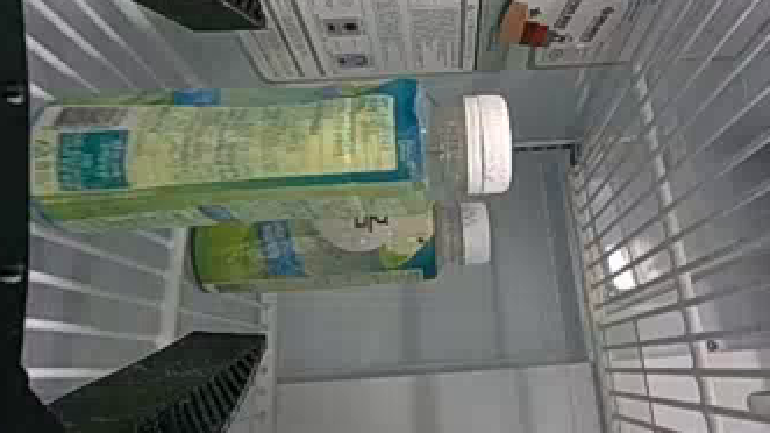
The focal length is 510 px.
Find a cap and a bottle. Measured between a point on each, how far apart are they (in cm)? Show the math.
Cap: pixel (487, 110), depth ≈ 19.6 cm
Bottle: pixel (275, 257), depth ≈ 29.3 cm
Difference across the image ≈ 13.7 cm
Depth difference = 29.3 − 19.6 = 9.7 cm
Straight-line distance = √(difference across the image² + depth difference²) = √(13.7² + 9.7²) = 16.8 cm
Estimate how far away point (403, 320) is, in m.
0.45
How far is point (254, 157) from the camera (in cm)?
18.1
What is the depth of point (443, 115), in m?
0.20
